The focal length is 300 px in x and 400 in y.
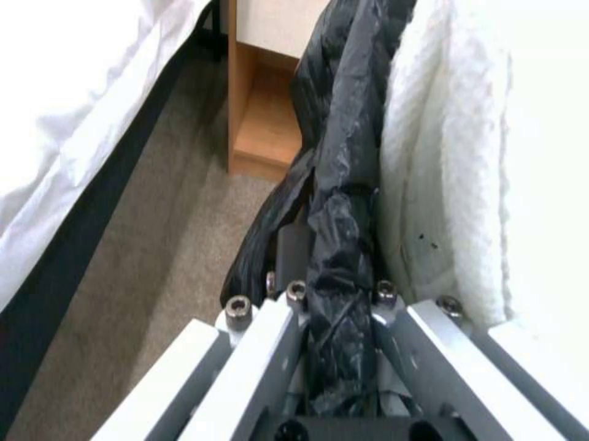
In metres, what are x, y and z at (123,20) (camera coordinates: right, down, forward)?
(-0.136, -0.119, 0.238)

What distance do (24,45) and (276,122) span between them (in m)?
0.621

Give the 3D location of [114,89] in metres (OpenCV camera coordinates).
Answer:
(-0.145, -0.079, 0.242)

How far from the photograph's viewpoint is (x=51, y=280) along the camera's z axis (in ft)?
1.128

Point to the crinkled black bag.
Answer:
[340,245]

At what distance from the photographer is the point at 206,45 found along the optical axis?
96.6cm

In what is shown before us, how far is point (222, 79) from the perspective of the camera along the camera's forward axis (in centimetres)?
91.8

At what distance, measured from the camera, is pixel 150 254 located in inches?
24.17

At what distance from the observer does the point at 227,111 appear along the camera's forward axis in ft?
2.822

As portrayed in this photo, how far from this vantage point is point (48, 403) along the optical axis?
0.467m

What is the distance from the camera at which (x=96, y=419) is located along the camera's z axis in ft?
1.542

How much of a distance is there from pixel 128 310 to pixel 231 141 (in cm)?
34.0

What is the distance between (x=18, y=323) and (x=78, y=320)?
0.841ft

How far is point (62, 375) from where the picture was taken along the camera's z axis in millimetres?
487

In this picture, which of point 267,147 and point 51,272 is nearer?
point 51,272

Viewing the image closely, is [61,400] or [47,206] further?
[61,400]

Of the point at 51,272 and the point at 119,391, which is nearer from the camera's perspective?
the point at 51,272

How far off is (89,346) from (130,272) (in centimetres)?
11.8
